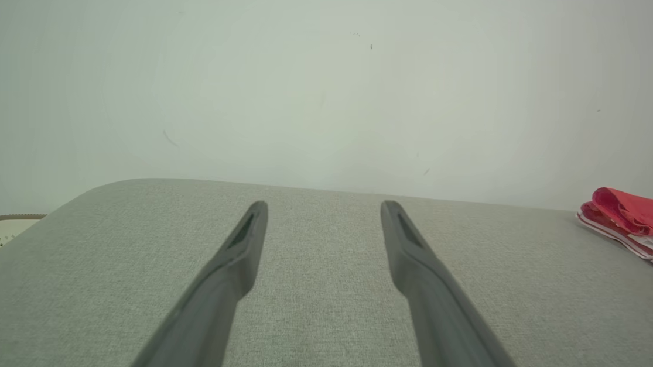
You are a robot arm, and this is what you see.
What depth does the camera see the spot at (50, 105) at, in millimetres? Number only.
514
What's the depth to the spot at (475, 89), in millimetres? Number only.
582
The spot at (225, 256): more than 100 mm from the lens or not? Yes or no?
No.
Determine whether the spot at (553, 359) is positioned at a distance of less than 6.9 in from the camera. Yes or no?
No.
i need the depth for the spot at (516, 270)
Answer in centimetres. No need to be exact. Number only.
31
